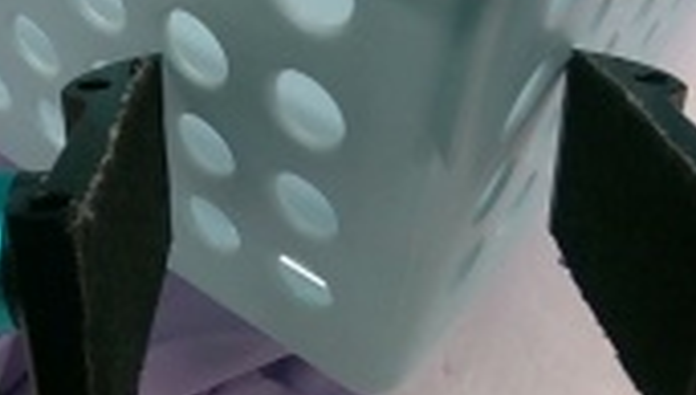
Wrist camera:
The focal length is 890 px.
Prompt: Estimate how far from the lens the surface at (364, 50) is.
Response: About 3.4in

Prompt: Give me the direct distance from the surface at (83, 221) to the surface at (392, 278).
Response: About 1.6in

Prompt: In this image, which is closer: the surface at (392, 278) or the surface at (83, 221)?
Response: The surface at (83, 221)

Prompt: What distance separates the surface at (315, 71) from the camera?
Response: About 3.6in

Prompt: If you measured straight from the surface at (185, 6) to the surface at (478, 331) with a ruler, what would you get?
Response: About 3.9in

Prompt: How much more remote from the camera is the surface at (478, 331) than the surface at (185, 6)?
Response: About 3.0in

